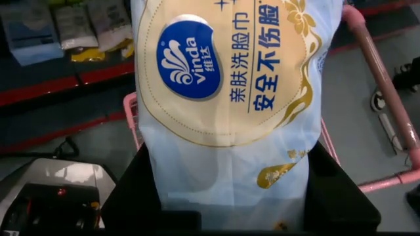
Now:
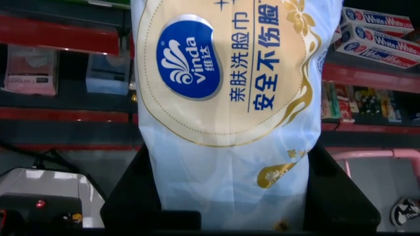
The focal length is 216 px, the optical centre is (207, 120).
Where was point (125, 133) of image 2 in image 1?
[93, 107]
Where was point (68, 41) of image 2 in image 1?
out of view
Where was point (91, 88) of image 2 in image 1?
[23, 61]
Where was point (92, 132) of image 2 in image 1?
[60, 117]
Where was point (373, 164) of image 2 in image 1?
[343, 63]
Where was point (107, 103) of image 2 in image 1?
[48, 71]
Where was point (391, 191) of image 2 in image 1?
[365, 82]
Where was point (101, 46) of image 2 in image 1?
out of view
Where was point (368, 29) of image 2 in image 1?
out of view
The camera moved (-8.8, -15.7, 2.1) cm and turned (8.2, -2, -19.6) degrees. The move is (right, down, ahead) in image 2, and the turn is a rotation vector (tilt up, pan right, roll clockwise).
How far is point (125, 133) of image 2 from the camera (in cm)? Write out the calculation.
Match in image 1: (93, 107)
Lens distortion: small
Corrected for the turn = (93, 107) rotated by (-8.2, 2, 19.6) degrees = (109, 102)
Shift in y = 102 - 133 = -31 px
Pixels from centre = 102 - 120 = -18 px
Depth = (focal length * move down - pixels from centre * move ahead) / shift = (216 * (-15.7) - (-18) * 2.1) / (-31) = (-3391.2 - (-37.8)) / (-31) = -3353.4 / (-31) = 108.2 cm
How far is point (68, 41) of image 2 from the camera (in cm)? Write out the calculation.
Match in image 1: out of view, so can't triangulate
Estimated depth: about 30.6 cm
